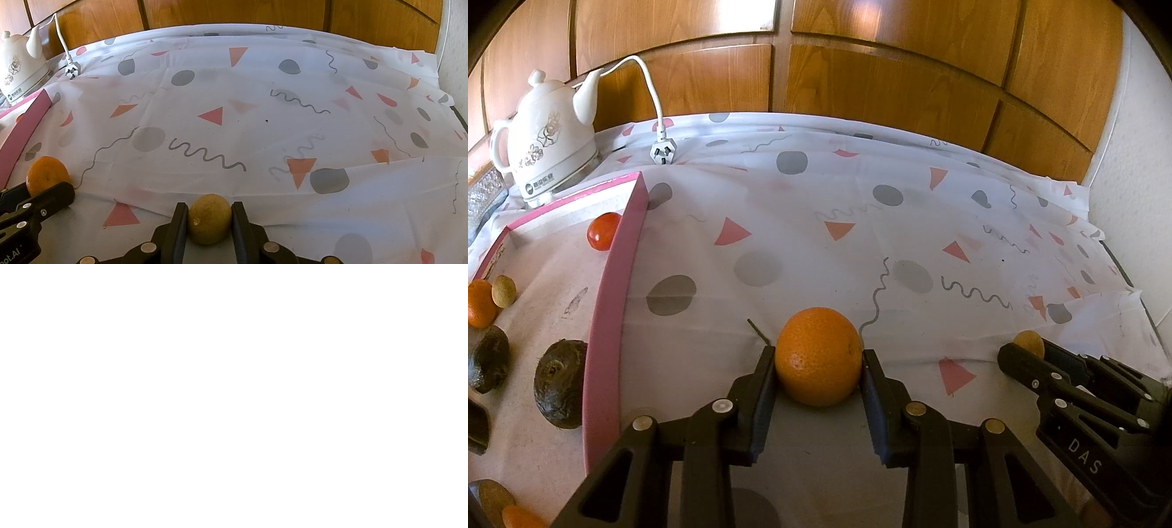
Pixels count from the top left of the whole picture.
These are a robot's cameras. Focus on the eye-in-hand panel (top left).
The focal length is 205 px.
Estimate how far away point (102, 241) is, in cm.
11.2
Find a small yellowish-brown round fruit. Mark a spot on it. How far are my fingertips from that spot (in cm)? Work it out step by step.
Where the fingertips would meet: at (210, 210), depth ≈ 12.9 cm
Small yellowish-brown round fruit: at (210, 218), depth ≈ 10.5 cm
Ahead = object depth - fingertip depth = 10.5 - 12.9 = -2.4 cm
Right of the fingertips ≈ 0.0 cm
Down from the fingertips ≈ -0.2 cm
Total distance = sqrt(ahead^2 + right^2 + down^2) = sqrt((-2.4)^2 + 0.0^2 + (-0.2)^2) = 2.4 cm
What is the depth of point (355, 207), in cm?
11.0
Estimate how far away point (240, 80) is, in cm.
22.8
